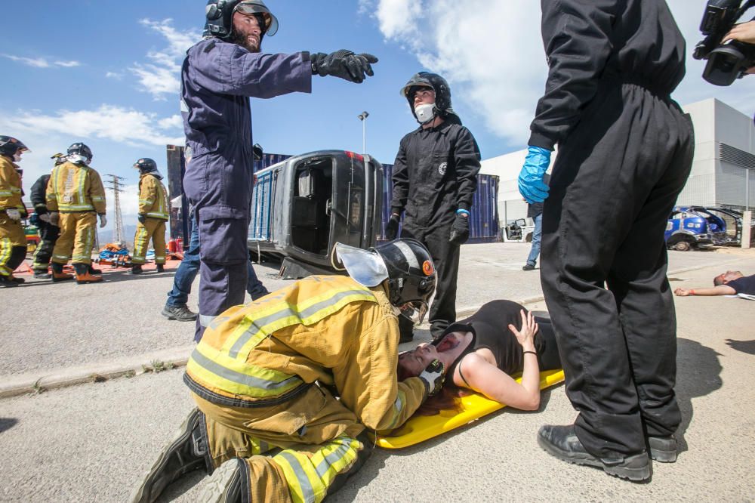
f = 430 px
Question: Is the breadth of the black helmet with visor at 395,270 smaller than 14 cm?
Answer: no

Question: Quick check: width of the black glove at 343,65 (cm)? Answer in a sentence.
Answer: The real-world width of the black glove at 343,65 is close to 9.9 cm.

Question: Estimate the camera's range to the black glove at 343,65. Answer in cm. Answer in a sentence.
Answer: The estimated depth of the black glove at 343,65 from the camera is 147.1 cm.

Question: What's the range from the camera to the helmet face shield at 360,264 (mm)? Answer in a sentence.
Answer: The helmet face shield at 360,264 is at a depth of 1242 mm.

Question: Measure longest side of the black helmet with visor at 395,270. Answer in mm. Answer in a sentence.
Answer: The span of the black helmet with visor at 395,270 along its longest direction is 325 mm.

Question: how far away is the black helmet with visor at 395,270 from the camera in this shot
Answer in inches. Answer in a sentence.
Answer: The camera is separated from the black helmet with visor at 395,270 by 49.5 in.

